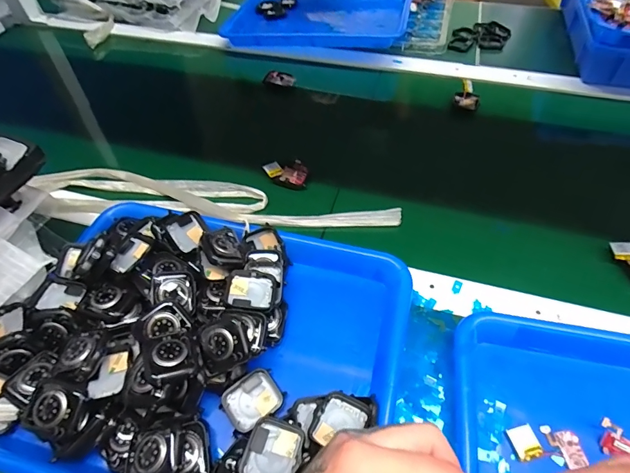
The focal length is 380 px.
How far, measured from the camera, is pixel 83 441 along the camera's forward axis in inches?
11.01

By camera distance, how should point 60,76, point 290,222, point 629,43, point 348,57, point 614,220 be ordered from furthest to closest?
point 614,220 → point 60,76 → point 348,57 → point 629,43 → point 290,222

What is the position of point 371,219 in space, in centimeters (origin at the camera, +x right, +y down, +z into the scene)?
(6.3, -1.9, 43.1)

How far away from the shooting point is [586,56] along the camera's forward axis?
0.579 metres

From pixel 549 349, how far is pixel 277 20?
728 millimetres

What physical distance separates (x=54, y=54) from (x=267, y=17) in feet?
1.505

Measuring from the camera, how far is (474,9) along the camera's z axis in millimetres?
783

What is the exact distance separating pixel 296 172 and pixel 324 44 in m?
0.329

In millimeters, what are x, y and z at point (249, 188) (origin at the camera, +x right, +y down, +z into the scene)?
(-80, -58, 464)

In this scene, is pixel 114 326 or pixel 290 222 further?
pixel 290 222

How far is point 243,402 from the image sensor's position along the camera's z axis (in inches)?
12.26

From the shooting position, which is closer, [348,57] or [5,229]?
[5,229]

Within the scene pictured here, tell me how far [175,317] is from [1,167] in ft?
0.591

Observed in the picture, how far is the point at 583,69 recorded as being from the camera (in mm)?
595

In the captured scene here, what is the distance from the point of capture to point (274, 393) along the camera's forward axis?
315 millimetres

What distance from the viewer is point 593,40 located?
0.558 metres

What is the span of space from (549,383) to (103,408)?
0.358 metres

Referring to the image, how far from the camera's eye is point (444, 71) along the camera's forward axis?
63.4 centimetres

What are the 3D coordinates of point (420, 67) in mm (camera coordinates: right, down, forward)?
(176, -282, 640)

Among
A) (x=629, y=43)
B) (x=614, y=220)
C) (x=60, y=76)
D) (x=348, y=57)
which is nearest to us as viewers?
(x=629, y=43)

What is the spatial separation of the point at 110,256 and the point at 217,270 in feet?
0.313

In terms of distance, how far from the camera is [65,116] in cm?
89.5

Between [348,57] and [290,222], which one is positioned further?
[348,57]
